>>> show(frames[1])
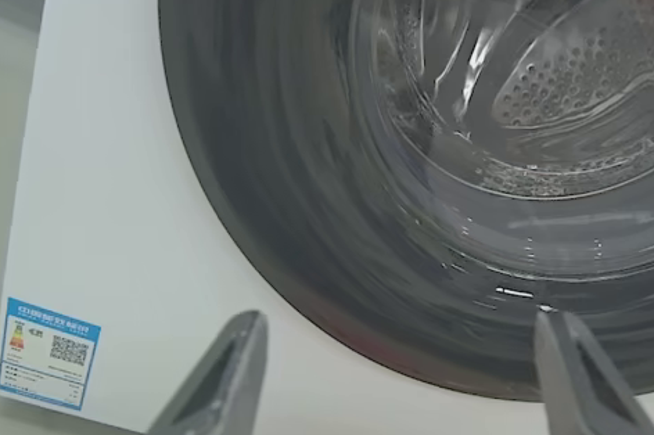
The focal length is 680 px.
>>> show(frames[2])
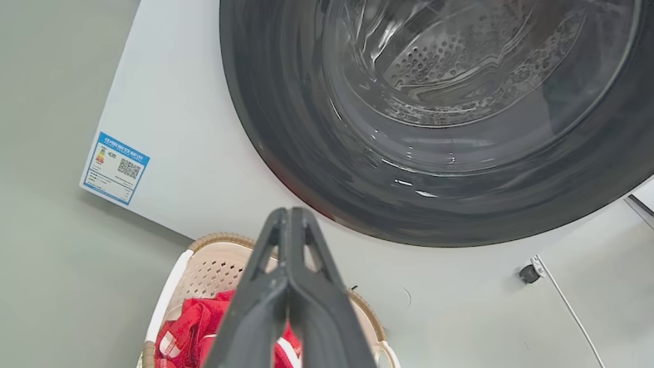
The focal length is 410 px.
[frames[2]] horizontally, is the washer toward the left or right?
Right.
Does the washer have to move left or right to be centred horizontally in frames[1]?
Left.
